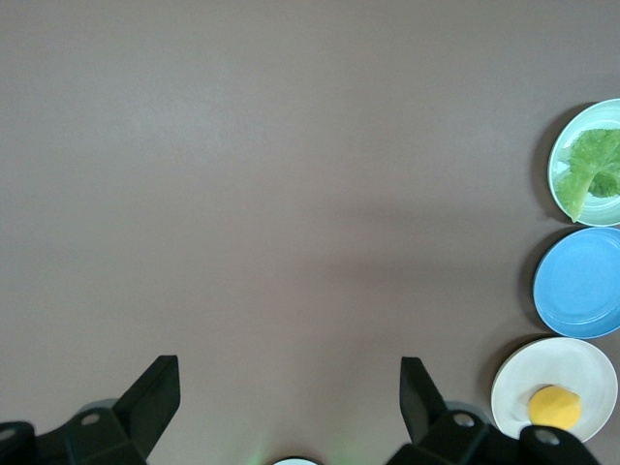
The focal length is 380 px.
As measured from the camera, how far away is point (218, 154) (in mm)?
593

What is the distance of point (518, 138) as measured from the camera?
60.1 centimetres

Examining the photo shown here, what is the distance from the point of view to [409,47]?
1.870 feet

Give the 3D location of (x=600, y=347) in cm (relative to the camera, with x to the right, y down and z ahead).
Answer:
(52.2, 20.1, 67.7)

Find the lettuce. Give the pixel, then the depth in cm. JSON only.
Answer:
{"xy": [593, 171], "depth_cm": 59.0}

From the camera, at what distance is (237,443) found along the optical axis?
69.9cm

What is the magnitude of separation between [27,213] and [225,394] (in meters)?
0.451

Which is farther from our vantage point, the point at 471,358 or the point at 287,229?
the point at 471,358

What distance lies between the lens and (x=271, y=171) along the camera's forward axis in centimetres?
60.1

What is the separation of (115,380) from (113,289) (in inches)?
6.78

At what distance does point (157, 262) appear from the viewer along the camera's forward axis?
626 millimetres

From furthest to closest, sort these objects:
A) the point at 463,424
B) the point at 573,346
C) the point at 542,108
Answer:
1. the point at 573,346
2. the point at 542,108
3. the point at 463,424

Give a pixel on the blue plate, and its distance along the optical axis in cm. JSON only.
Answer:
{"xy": [580, 283], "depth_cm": 64.5}

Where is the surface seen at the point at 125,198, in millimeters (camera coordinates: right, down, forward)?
(-303, -62, 603)

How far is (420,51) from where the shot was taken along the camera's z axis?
57.1cm

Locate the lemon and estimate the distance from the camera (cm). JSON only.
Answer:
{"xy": [554, 408], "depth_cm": 65.9}

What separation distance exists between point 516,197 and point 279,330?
0.461m

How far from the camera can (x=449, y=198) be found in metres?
0.617

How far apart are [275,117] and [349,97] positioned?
0.119 meters

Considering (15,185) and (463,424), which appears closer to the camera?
(463,424)
